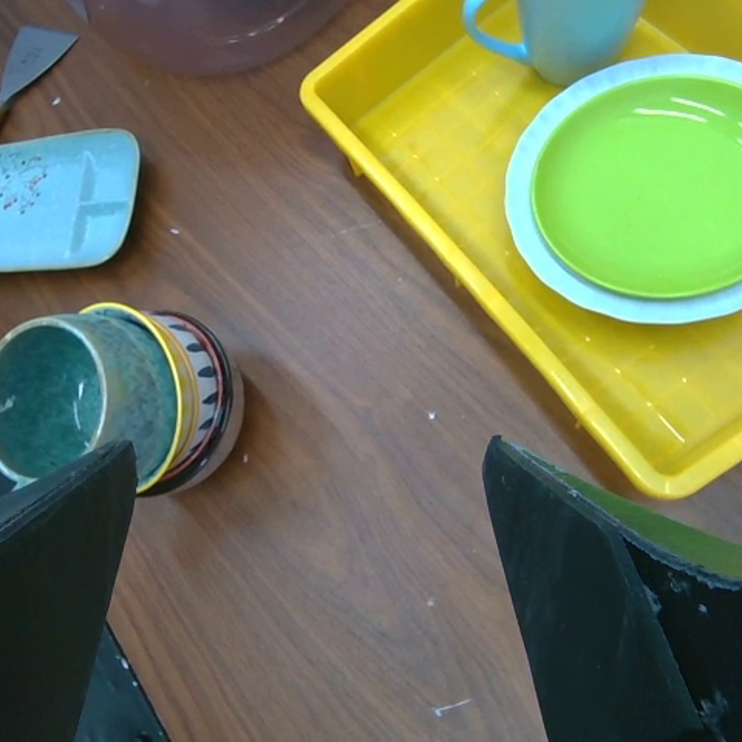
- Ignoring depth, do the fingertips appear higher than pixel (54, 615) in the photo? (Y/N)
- Y
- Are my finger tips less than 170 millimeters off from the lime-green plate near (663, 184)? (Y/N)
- N
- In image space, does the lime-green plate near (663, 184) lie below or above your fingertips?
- above
